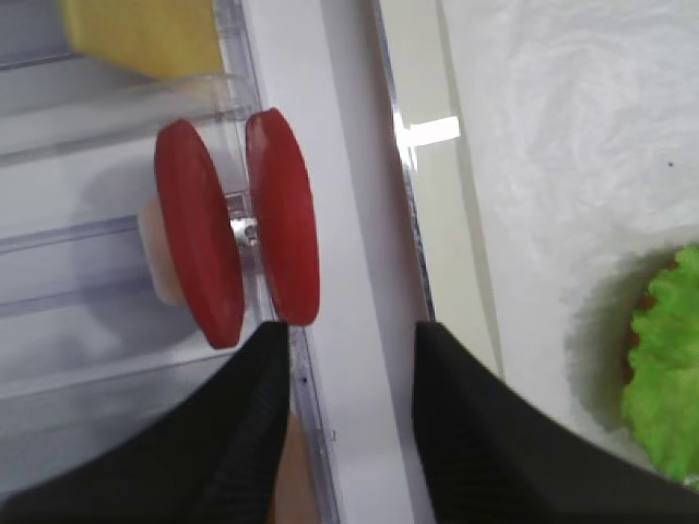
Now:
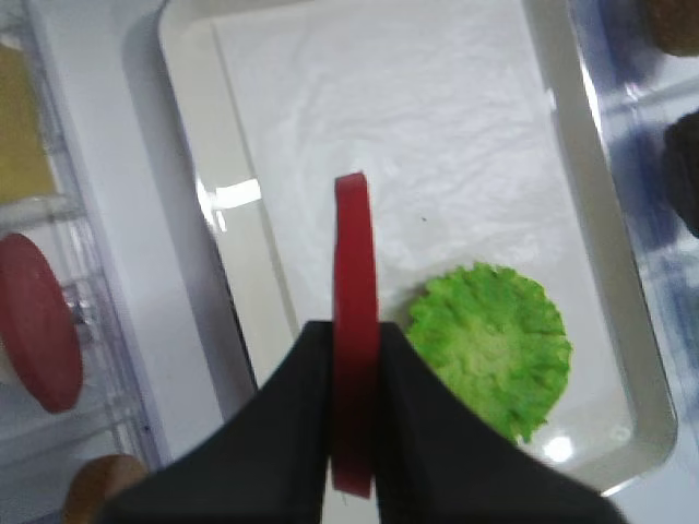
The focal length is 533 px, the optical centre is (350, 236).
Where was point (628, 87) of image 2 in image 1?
out of view
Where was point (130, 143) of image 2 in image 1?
[313, 33]
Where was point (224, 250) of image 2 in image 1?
[410, 177]
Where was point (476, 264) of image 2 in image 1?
out of view
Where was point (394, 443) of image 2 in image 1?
on the gripper
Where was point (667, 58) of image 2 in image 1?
out of view
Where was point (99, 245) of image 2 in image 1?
hidden
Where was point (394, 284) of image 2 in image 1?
[622, 248]
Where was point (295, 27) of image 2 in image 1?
out of view
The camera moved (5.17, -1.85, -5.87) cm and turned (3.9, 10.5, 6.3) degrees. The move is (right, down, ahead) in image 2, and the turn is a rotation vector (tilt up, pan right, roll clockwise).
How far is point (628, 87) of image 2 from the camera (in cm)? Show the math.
Same point in image 1: out of view, so can't triangulate
Depth ≈ 37.4 cm
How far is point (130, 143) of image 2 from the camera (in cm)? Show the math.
Same point in image 1: (313, 33)
Lens distortion: small
With the camera's turn undone = (313, 33) rotated by (-3.9, -10.5, -6.3) degrees = (194, 78)
Parallax in y = 78 - 143 = -65 px
Pixels from centre = 78 - 236 = -158 px
Depth = (focal length * move down - pixels from centre * move ahead) / parallax = (533 * (-1.85) - (-158) * (-5.87)) / (-65) = (-986.05 - 927.46) / (-65) = -1913.51 / (-65) = 29.4 cm
